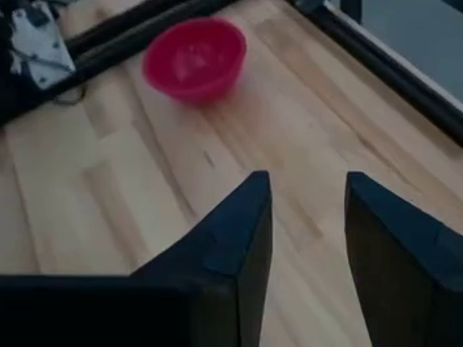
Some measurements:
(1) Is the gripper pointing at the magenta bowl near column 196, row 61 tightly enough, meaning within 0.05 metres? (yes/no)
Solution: no
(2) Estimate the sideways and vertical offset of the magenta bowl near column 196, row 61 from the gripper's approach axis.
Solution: 0.096 metres left, 0.062 metres down
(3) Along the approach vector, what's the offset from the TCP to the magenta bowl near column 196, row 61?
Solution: 0.393 metres
